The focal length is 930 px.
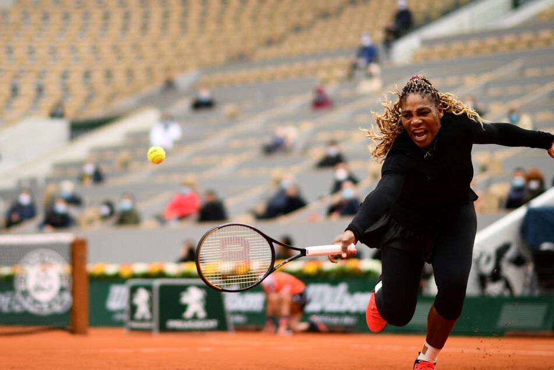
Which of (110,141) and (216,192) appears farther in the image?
(110,141)

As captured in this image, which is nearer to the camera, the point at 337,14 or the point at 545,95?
the point at 545,95

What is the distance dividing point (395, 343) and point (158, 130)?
48.1 ft

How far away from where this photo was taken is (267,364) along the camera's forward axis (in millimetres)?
9596

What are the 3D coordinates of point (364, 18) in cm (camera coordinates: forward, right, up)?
(3270, 305, 583)

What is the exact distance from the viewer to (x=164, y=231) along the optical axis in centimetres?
2051

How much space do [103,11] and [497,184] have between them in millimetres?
21127

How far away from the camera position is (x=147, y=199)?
2433cm

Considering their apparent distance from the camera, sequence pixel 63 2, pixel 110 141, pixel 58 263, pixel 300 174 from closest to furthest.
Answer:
pixel 58 263, pixel 300 174, pixel 110 141, pixel 63 2

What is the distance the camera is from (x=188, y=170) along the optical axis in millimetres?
25273

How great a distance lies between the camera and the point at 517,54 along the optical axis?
25.1 m

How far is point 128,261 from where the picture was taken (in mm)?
21009

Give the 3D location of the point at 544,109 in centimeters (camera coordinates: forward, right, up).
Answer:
(2119, 609, 172)

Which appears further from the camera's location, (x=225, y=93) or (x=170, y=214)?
(x=225, y=93)

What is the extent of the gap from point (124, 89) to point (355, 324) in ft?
62.1

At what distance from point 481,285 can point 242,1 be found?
73.0ft

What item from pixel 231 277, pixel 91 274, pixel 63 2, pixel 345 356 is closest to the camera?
pixel 231 277

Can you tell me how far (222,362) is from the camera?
9854 millimetres

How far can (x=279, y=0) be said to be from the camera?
3540cm

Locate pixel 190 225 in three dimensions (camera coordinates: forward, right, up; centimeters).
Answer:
(2017, -186, -87)

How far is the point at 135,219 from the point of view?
21.7m

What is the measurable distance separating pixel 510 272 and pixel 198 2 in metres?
22.6

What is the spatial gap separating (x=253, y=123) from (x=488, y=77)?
6.85m
